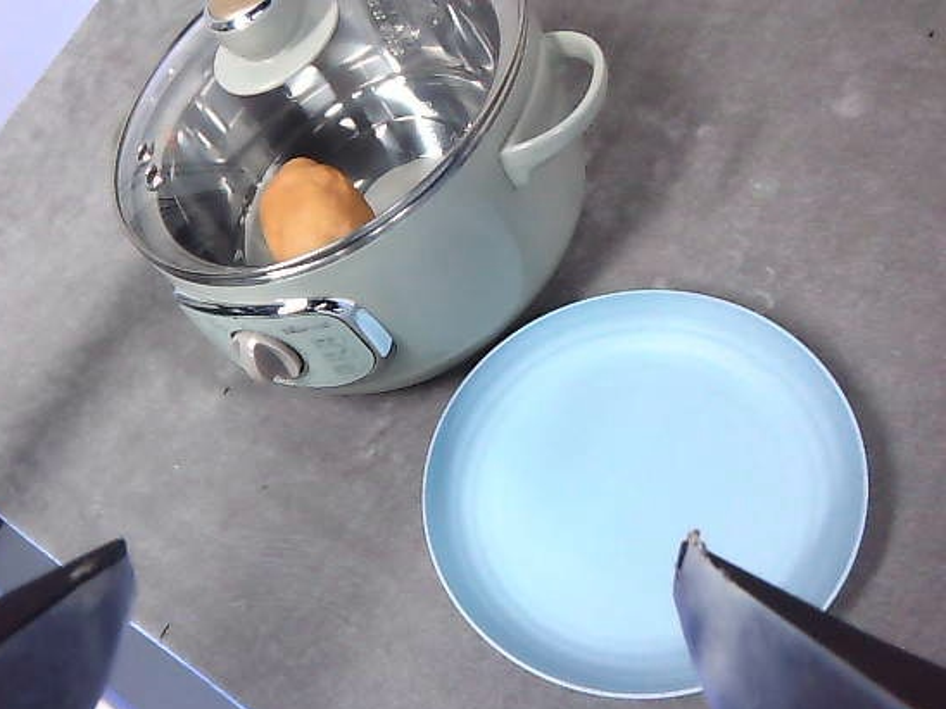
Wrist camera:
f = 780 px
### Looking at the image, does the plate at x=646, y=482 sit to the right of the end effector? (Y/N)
Y

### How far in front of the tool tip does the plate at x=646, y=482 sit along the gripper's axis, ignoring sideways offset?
Estimated 23 cm.

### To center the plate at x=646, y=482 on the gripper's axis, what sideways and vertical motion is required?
Go 12 cm right and 10 cm down.

